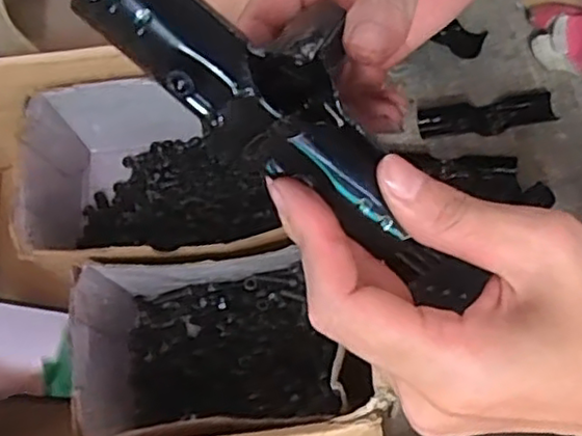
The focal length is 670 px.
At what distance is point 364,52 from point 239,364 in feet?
1.099

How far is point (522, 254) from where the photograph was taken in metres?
0.208

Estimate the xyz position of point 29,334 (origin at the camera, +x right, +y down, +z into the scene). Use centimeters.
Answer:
(-19.1, 8.6, 53.1)

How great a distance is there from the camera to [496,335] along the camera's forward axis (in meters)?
0.194

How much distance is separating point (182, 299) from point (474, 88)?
33.2 centimetres

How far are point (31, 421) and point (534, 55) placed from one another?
1.772 feet

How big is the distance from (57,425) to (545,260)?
42.2 cm

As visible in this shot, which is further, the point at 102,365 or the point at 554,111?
the point at 554,111

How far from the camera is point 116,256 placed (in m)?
0.488

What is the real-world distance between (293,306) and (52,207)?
216 millimetres

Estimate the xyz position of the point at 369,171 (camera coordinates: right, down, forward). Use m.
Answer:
(0.027, -0.016, 0.224)

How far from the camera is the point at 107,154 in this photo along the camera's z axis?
0.625 meters

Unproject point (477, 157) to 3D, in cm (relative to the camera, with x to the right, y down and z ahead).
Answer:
(17.1, -5.6, 59.6)

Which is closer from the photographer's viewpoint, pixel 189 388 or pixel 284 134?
pixel 284 134

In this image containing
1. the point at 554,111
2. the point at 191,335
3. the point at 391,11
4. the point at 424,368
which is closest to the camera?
the point at 424,368

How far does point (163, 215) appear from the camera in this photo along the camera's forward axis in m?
0.589

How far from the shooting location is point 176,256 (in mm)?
485

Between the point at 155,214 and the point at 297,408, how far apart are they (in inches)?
8.41

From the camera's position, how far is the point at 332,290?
0.201 m

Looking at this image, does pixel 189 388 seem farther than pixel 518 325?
Yes

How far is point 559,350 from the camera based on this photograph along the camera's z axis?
0.196m

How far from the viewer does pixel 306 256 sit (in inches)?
8.18

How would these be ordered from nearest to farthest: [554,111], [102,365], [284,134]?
[284,134], [102,365], [554,111]
